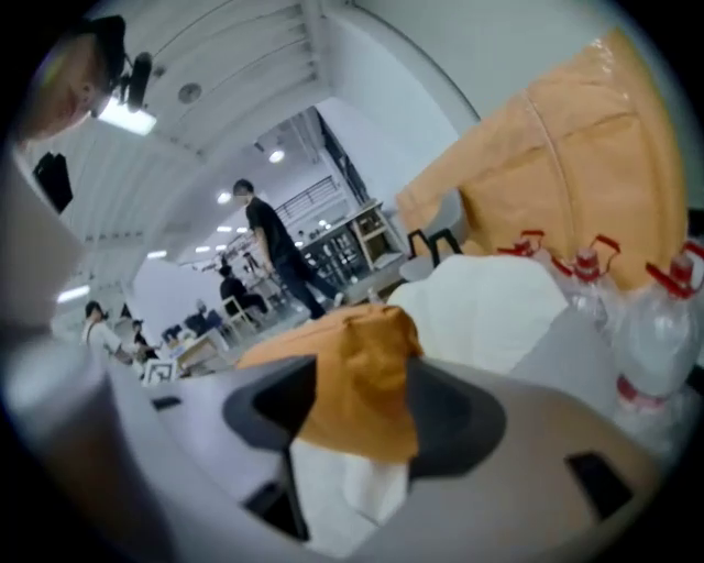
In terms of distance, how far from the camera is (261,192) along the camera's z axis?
609.2 centimetres

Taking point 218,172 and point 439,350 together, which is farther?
point 218,172

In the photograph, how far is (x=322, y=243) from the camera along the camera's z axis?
2.29 meters

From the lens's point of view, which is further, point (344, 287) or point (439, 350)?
point (344, 287)

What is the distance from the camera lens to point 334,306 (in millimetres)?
1817

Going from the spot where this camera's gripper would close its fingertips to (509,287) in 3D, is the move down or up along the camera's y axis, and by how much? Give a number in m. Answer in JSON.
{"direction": "up", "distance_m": 0.029}

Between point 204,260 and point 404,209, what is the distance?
8.69 meters

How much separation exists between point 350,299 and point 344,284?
1.631 feet

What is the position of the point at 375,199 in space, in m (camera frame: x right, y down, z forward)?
(0.247, -1.001, 2.008)

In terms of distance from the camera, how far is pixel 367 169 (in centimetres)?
219.6

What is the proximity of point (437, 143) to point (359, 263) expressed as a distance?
1781 mm

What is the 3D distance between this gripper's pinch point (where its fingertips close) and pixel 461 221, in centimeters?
85.7

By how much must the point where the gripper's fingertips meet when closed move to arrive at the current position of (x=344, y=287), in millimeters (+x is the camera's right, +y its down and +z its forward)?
(-145, 84, 2044)

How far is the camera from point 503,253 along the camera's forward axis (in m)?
0.46

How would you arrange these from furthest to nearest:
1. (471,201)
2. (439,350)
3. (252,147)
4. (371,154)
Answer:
1. (252,147)
2. (371,154)
3. (471,201)
4. (439,350)

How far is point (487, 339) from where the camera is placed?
1.092 ft

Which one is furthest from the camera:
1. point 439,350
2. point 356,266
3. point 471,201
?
point 356,266

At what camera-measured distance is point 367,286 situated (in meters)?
1.84

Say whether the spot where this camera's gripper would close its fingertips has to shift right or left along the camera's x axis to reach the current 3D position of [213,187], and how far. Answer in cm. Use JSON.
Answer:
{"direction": "left", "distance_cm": 537.3}

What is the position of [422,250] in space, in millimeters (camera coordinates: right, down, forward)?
(667, -271, 1583)

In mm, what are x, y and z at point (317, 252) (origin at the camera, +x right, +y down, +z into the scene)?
(-577, -366, 2383)

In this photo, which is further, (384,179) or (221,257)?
(221,257)

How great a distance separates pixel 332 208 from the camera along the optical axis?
664.6cm

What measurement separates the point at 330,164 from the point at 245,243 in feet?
16.50

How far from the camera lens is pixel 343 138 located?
2.28 m

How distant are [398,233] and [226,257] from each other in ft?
26.02

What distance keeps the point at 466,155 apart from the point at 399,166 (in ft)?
2.94
